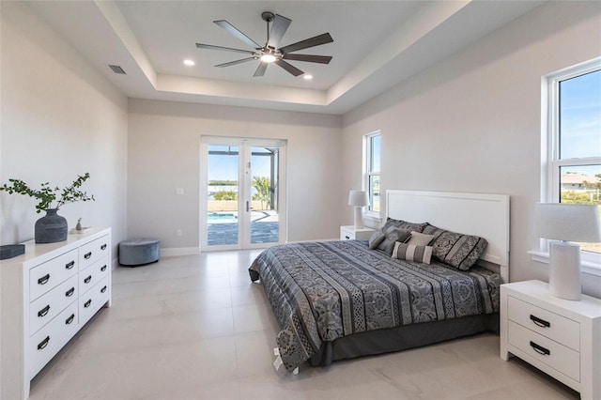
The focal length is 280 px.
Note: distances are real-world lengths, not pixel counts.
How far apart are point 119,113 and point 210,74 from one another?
160cm

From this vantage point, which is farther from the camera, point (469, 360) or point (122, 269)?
point (122, 269)

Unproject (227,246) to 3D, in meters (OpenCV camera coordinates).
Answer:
(-1.47, 0.94, 5.64)

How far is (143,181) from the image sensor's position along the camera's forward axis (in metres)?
4.99

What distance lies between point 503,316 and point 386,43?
10.1 feet

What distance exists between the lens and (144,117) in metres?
4.95

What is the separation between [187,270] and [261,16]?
11.5 ft

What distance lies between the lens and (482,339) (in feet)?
7.88

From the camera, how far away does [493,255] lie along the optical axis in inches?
106

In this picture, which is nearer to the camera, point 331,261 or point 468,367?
point 468,367

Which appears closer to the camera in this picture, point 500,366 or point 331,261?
point 500,366

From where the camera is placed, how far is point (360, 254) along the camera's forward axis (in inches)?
127

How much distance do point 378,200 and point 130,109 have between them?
461cm

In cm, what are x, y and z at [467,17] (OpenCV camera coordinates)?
(148, -162, 248)

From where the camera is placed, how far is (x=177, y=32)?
326 centimetres

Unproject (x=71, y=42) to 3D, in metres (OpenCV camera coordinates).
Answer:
(-2.42, -1.66, 2.96)

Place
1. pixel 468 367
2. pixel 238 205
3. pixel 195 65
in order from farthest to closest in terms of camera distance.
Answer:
pixel 238 205, pixel 195 65, pixel 468 367

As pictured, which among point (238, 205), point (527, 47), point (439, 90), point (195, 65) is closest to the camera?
point (527, 47)

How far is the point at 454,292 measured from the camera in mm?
2314

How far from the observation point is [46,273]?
6.27 ft

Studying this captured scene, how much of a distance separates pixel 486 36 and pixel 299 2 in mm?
1885

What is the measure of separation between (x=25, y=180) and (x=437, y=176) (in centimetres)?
416

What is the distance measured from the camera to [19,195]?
2.31 m
